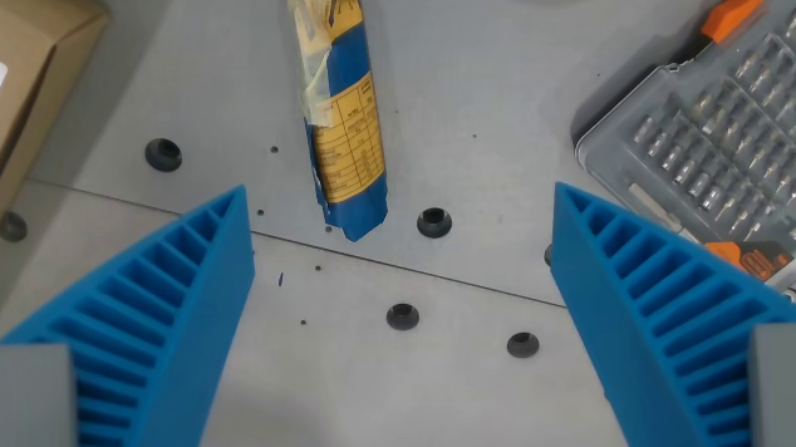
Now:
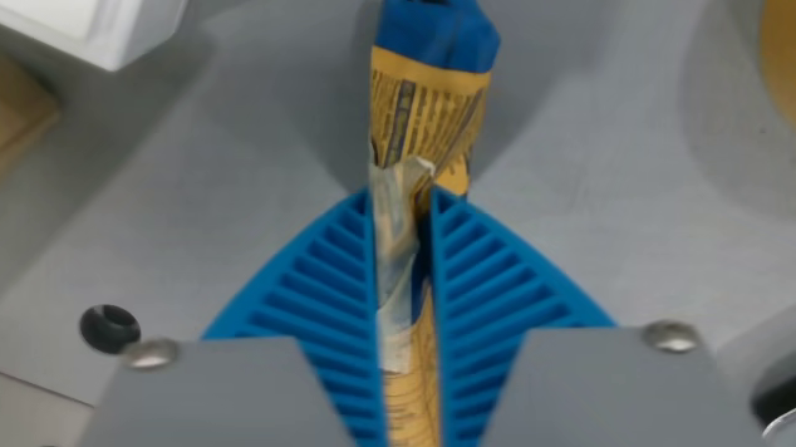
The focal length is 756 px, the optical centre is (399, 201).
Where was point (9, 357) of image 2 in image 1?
[108, 185]
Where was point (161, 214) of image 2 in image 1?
[178, 72]
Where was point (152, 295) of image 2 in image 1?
[184, 128]
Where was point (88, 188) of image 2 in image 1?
[133, 63]
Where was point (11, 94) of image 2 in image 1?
[80, 7]
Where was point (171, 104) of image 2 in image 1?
[169, 0]
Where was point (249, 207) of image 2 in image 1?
[228, 58]
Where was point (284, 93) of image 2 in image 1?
out of view
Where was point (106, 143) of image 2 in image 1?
[137, 32]
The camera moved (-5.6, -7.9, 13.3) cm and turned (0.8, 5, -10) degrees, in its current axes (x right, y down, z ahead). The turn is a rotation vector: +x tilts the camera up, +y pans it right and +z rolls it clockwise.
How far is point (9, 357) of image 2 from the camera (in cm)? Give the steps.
Match in image 1: (108, 185)
Lens distortion: small
With the camera's turn undone = (108, 185) rotated by (-0.8, -5, 10) degrees = (37, 137)
Shift in y = 137 - 357 = -220 px
Pixels from centre = 137 - 201 = -64 px
Depth = (focal length × move down - pixels from centre × move ahead) / shift = (756 × (-7.9) - (-64) × 13.3) / (-220) = (-5972.4 - (-851.2)) / (-220) = -5121.2 / (-220) = 23.3 cm
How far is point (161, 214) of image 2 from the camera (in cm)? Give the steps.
Match in image 1: (178, 72)
Lens distortion: small
With the camera's turn undone = (178, 72) rotated by (-0.8, -5, 10) degrees = (131, 36)
Shift in y = 36 - 214 = -178 px
Pixels from centre = 36 - 201 = -165 px
Depth = (focal length × move down - pixels from centre × move ahead) / shift = (756 × (-7.9) - (-165) × 13.3) / (-178) = (-5972.4 - (-2194.5)) / (-178) = -3777.9 / (-178) = 21.2 cm
